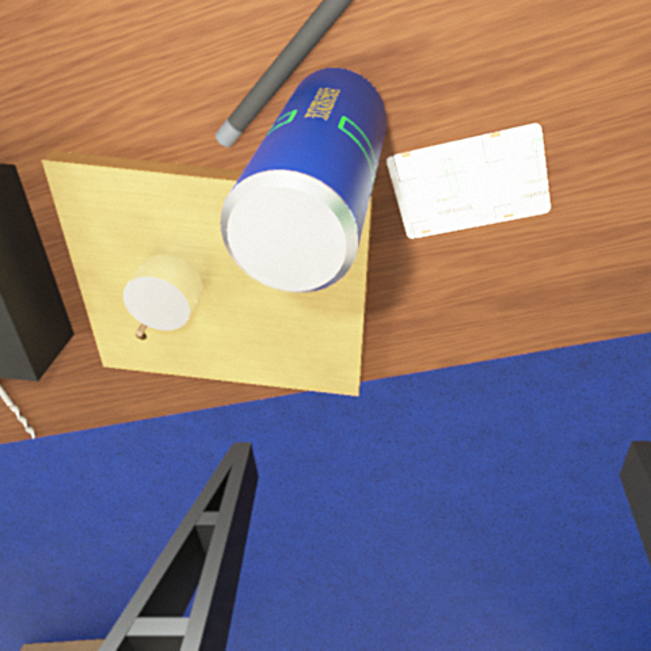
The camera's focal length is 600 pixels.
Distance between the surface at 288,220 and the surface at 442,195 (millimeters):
155 millimetres
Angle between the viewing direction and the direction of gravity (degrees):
40°
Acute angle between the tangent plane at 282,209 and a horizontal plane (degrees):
0°
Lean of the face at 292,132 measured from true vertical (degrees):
0°
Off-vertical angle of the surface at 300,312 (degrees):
90°
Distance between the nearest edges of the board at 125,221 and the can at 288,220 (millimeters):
12 millimetres
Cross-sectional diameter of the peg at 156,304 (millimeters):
41 millimetres
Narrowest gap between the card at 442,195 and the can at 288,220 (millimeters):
10 millimetres
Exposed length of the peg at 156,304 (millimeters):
25 millimetres
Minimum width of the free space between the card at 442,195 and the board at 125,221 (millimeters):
11 millimetres
